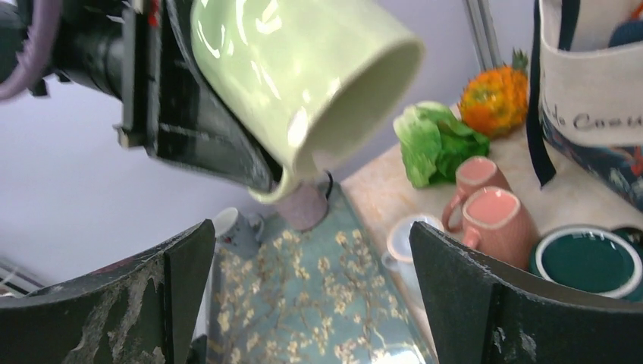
**Question:** For someone opposite the camera, to bring the dark green cup closer to the green leafy toy, should I say move it to your left or right?
**Answer:** right

**Question:** In a mirrored copy of this image, which would be further left, the green leafy toy or the dark green cup?
**Answer:** the dark green cup

**Question:** Which side edge, left or right, would the mug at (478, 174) leave the frame through if it took the shortest horizontal path out?
**Answer:** right

**Question:** Sweeping upward from the bottom border of the picture, would the mug be reached after the dark green cup?
**Answer:** yes

**Question:** Which side of the mug is its near side to the gripper, right or left, as the camera sees it?
**Answer:** left

**Question:** If the green leafy toy and the dark green cup were towed in a line straight toward the camera, would the green leafy toy be in front?
**Answer:** no

